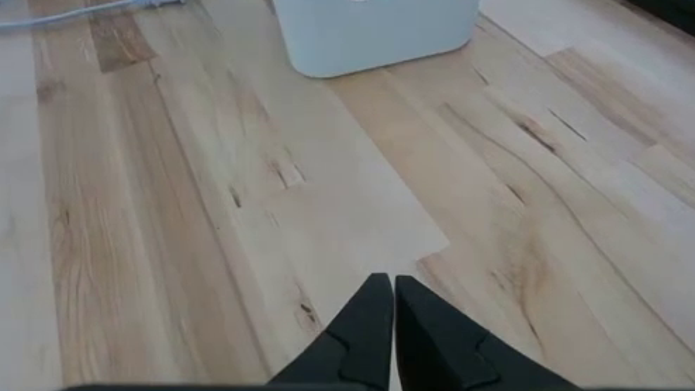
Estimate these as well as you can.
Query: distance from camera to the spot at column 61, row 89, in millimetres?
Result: The spot at column 61, row 89 sits about 316 millimetres away.
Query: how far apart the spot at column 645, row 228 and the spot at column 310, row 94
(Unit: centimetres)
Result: That's roughly 20 centimetres.
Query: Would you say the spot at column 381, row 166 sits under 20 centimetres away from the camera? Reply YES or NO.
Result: NO
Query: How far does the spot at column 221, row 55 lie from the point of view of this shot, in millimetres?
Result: 329 millimetres, roughly.
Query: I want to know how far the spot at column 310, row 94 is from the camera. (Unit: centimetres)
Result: 29 centimetres from the camera.
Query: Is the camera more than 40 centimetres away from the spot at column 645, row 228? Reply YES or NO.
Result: NO
